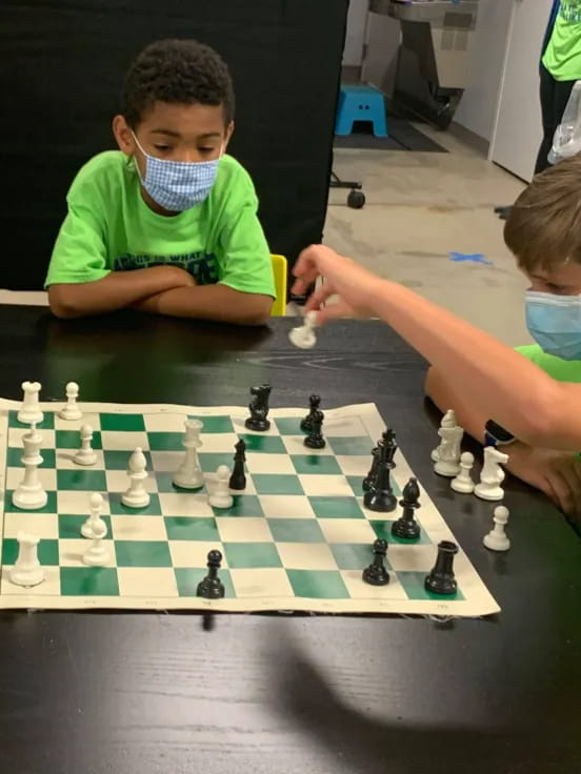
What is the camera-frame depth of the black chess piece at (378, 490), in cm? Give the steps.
Edge pixels: (380, 461), (380, 512)
Physical size across the view: about 6.6 cm
Size in the image = 512 - 461 = 51 px
Focal length: about 1080 px
Distance from the camera = focal length * physical size / size in the image = 1080 * 6.6 / 51 = 139.8 cm
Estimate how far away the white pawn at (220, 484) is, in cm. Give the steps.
Edge pixels: (220, 465), (220, 509)
Physical size across the view: about 5.6 cm
Size in the image = 509 - 465 = 44 px
Distance from the camera = focal length * physical size / size in the image = 1080 * 5.6 / 44 = 137.5 cm
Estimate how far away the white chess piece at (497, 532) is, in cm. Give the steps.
Edge pixels: (498, 505), (497, 552)
Physical size across the view: about 5.7 cm
Size in the image = sqrt((498 - 497)^2 + (552 - 505)^2) = 47 px
Distance from the camera = focal length * physical size / size in the image = 1080 * 5.7 / 47 = 131.0 cm
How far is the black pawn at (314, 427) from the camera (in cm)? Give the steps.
Edge pixels: (316, 410), (318, 449)
Physical size across the view: about 5.8 cm
Size in the image = sqrt((318 - 316)^2 + (449 - 410)^2) = 39 px
Distance from the camera = focal length * physical size / size in the image = 1080 * 5.8 / 39 = 160.6 cm
